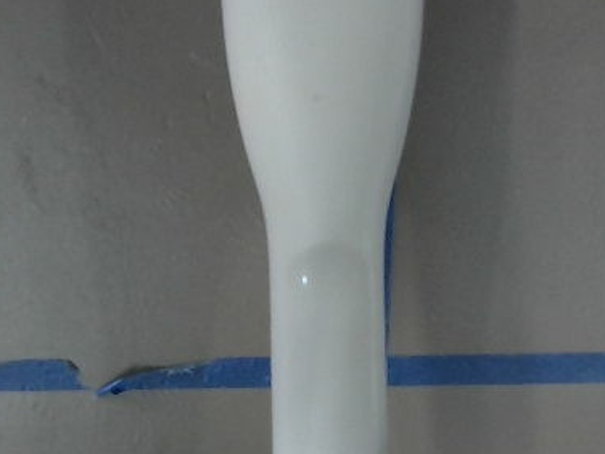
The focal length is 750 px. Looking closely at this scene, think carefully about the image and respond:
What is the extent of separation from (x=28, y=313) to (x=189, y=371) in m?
0.048

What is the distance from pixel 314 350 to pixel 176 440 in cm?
9.5

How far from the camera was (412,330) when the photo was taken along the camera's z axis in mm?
213

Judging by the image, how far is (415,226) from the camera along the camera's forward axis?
204 millimetres

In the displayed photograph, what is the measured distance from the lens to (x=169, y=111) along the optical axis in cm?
19.3

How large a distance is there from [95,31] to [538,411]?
6.46 inches

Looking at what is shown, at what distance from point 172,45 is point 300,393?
0.095m

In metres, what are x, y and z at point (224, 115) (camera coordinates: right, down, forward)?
(-0.020, -0.029, 0.194)

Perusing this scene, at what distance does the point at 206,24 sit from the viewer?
18.7cm

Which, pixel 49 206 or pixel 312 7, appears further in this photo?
pixel 49 206

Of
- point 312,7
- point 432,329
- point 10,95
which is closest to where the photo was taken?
point 312,7

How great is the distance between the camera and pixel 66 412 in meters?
0.215

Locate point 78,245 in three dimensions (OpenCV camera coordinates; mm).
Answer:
(-61, 5, 201)

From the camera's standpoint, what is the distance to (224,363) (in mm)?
213

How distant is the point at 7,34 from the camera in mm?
185

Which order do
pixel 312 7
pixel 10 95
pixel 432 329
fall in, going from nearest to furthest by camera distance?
pixel 312 7 → pixel 10 95 → pixel 432 329

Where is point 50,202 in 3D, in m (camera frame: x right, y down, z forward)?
(-0.067, -0.007, 0.198)

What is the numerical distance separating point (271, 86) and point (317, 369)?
54 millimetres

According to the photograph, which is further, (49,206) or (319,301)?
(49,206)

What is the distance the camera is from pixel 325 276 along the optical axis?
142 mm

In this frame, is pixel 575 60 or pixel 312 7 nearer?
pixel 312 7

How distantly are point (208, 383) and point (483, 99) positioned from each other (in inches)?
4.33

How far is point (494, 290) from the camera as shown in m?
0.211
